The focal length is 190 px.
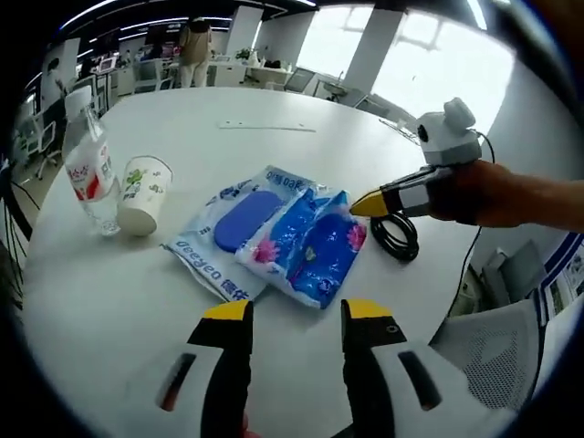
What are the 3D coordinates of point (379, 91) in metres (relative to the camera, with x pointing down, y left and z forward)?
(-1.877, -1.215, 2.241)

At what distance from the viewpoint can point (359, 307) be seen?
100 mm

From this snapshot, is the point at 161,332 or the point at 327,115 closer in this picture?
the point at 161,332

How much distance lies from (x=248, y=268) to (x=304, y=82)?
257.1cm

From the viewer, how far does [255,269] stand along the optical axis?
0.557ft

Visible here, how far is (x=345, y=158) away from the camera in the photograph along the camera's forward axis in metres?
0.467

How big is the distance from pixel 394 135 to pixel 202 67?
2420 mm

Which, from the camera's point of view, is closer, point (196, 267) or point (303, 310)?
point (196, 267)

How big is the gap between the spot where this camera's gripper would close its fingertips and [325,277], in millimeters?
67

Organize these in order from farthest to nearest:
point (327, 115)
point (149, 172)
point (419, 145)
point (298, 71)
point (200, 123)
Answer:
point (298, 71) → point (419, 145) → point (327, 115) → point (200, 123) → point (149, 172)

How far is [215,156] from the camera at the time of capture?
31.8 cm

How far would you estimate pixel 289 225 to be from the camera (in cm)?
20.0

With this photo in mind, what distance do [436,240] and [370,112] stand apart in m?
2.311

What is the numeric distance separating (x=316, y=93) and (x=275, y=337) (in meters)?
3.408

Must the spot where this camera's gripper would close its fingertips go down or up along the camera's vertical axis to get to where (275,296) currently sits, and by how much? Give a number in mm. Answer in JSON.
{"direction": "down", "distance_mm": 29}

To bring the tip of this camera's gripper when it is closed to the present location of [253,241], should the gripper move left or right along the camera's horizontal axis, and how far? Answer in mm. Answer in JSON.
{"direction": "left", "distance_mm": 41}

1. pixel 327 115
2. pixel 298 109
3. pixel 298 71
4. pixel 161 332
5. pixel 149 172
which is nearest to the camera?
pixel 161 332

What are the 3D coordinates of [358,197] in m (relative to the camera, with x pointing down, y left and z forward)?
(-0.038, -0.115, 0.353)

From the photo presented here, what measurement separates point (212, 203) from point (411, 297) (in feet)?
0.986

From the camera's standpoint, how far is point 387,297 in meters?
0.214

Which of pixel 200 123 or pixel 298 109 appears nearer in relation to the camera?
pixel 200 123

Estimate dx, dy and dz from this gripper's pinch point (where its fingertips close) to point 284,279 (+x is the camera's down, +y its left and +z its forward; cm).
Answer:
(0.5, 1.0, 4.0)

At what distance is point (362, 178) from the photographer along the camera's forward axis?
0.416 meters

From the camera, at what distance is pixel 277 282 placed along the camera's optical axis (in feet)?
0.547

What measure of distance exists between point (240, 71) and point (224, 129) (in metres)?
2.895

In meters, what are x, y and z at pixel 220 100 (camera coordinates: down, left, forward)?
(-0.428, 0.285, 0.572)

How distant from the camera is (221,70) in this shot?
6.859ft
